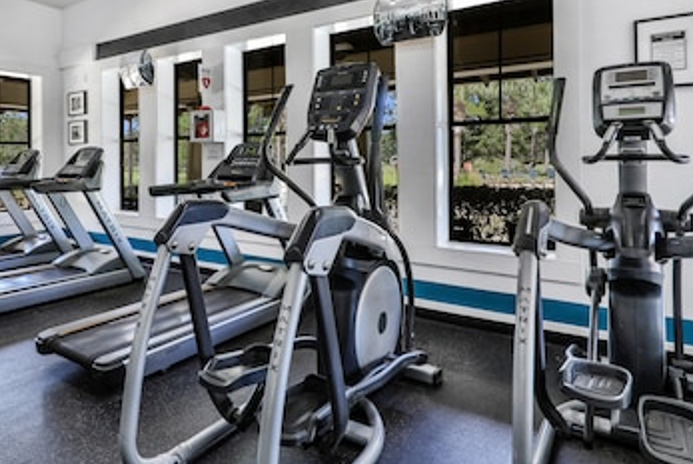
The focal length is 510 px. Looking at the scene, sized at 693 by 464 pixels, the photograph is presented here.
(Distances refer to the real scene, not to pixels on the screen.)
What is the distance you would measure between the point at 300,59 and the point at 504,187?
199cm

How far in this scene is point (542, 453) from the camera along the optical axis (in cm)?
225

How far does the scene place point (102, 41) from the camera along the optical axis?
18.8 feet

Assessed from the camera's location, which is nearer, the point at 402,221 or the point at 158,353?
the point at 158,353

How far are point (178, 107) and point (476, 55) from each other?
3.35m

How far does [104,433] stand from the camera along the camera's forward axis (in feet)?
7.51

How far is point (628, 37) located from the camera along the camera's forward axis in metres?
3.28

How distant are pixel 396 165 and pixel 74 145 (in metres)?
4.56

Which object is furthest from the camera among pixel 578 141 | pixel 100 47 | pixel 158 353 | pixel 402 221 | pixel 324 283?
pixel 100 47

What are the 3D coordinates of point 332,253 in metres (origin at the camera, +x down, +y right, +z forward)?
(0.06, -0.07, 1.83)

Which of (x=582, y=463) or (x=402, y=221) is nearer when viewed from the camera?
(x=582, y=463)

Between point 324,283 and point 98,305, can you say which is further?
point 98,305

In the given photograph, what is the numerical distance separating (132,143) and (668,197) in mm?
5396

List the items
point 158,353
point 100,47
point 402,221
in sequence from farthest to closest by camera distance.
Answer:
point 100,47, point 402,221, point 158,353

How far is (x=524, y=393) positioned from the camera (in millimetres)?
1838

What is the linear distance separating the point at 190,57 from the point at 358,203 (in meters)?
3.64

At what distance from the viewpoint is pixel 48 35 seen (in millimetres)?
6032

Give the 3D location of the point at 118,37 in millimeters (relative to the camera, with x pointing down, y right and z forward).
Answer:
(-2405, -2814, 5579)

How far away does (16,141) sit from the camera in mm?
5984

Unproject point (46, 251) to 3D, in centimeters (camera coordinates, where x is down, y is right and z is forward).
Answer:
(21, -325, 507)

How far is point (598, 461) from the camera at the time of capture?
242cm

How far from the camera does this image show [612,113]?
2346mm

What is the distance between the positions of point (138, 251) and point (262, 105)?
2322 mm
